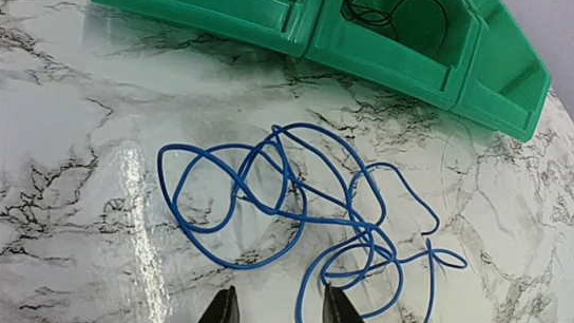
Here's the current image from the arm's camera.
Question: State whether the marble at (65, 265) appears left or right of the gripper.
Answer: left

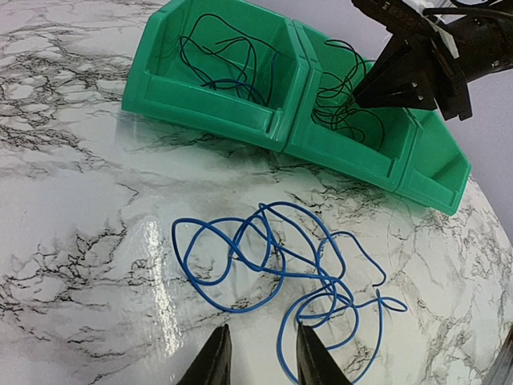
Question: State whether the marble at (100, 309) appears left or right of the gripper.
Answer: left

